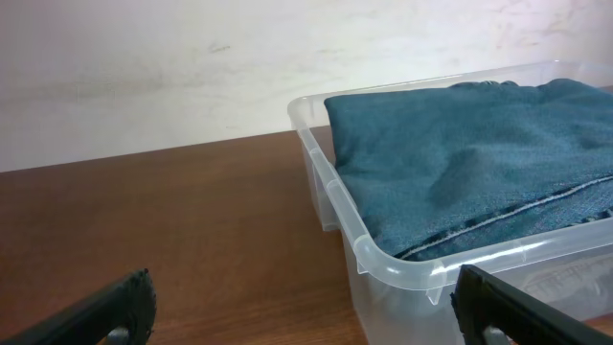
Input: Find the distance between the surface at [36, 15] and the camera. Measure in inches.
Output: The surface at [36, 15] sits about 18.5 inches away.
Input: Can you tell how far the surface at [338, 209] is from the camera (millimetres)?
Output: The depth is 192 millimetres.
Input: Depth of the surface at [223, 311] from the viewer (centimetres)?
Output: Roughly 28.4 centimetres from the viewpoint.
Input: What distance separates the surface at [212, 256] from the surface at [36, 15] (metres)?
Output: ~0.470 metres
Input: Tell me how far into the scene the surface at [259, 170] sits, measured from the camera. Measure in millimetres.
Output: About 504 millimetres.
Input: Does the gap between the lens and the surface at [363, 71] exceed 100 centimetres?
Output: nope
